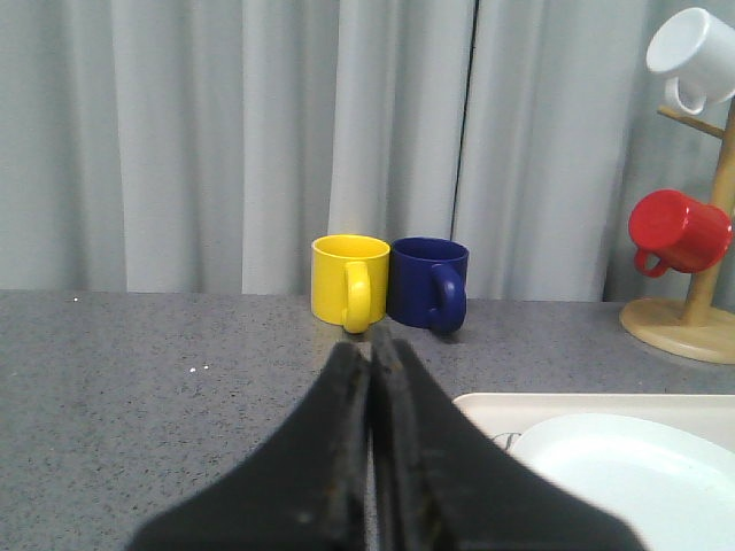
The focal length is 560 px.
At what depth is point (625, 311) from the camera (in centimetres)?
67.3

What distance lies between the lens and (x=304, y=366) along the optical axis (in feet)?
1.75

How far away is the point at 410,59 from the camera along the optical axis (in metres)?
0.64

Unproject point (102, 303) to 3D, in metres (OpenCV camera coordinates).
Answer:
(-0.307, 0.062, 0.655)

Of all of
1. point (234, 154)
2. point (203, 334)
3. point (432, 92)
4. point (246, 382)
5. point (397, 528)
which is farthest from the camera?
point (234, 154)

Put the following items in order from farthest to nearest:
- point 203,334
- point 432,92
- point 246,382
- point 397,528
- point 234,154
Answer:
point 234,154 → point 432,92 → point 203,334 → point 246,382 → point 397,528

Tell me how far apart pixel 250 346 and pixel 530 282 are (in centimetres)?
36.5

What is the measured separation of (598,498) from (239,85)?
544 millimetres

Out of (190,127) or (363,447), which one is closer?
(363,447)

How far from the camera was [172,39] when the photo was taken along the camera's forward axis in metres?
0.63

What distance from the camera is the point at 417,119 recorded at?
25.78 inches

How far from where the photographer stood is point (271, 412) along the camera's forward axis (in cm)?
46.0

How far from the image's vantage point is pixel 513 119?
2.174 feet

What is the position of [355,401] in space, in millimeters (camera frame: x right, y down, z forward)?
(-2, 25, 94)

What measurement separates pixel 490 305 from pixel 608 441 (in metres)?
0.28

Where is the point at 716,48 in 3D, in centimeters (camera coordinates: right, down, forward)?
(30.5, -17.7, 49.8)

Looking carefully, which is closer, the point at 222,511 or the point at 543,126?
the point at 222,511

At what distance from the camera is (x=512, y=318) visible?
66.9 cm

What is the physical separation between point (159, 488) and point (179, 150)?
15.85 inches

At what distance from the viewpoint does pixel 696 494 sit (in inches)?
15.35

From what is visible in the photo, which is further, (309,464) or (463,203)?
(463,203)

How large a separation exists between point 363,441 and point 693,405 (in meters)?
0.49

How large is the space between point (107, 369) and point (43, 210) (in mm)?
268
